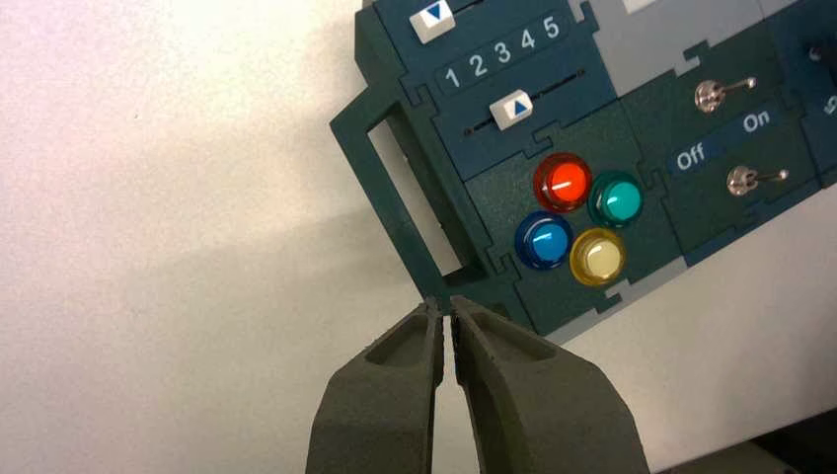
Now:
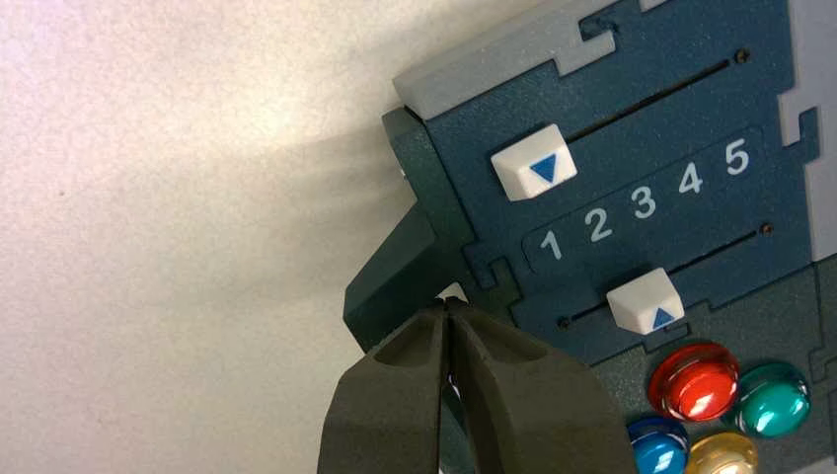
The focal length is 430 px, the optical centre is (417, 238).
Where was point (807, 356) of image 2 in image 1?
[637, 167]
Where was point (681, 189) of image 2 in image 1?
[523, 45]
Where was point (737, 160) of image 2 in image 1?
[552, 29]
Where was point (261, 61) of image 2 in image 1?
[276, 29]
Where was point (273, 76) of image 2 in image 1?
[284, 38]
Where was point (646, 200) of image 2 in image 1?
[504, 51]
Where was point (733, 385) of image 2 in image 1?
[583, 171]
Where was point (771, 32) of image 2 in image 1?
out of view
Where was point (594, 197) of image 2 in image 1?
[473, 47]
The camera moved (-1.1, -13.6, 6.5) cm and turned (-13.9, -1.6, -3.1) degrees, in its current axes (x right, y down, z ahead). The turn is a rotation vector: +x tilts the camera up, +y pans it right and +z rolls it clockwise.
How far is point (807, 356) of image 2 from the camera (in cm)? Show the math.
In image 1: (637, 167)
Lens distortion: small
With the camera's turn undone = (637, 167) rotated by (13.9, 1.6, 3.1) degrees = (676, 65)
Parallax in y = 65 - 356 = -291 px
Pixels from centre = 65 - 238 = -173 px
Depth = (focal length × move down - pixels from centre × move ahead) / parallax = (430 × (-13.6) - (-173) × 6.5) / (-291) = (-5848 - (-1124.5)) / (-291) = -4723.5 / (-291) = 16.2 cm
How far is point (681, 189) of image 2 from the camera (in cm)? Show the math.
In image 1: (523, 45)
Lens distortion: small
With the camera's turn undone = (523, 45) rotated by (13.9, 1.6, 3.1) degrees = (569, -93)
Parallax in y = -93 - 189 = -282 px
Pixels from centre = -93 - 238 = -331 px
Depth = (focal length × move down - pixels from centre × move ahead) / parallax = (430 × (-13.6) - (-331) × 6.5) / (-282) = (-5848 - (-2151.5)) / (-282) = -3696.5 / (-282) = 13.1 cm
